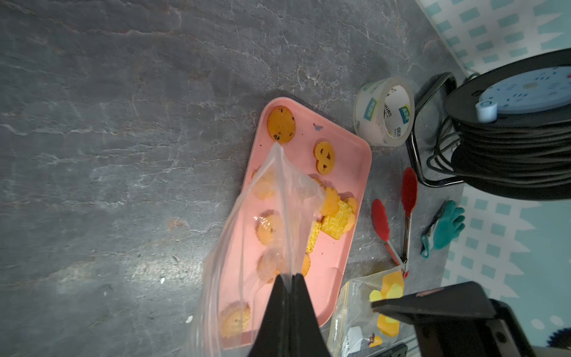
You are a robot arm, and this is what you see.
Prompt: Please report the distance between the lens and the cookies at 280,124.
Response: 0.256 m

Prompt: How far is the point at 70,267 from me, looking through this camera?
Response: 0.174 m

Prompt: How far does the camera sit from the point at 356,154?
Response: 0.347 m

Prompt: Compute the depth of the point at 133,316 in camera coordinates.
Response: 0.204 m

Prompt: Let me know the depth of the point at 509,310.
Response: 0.146 m

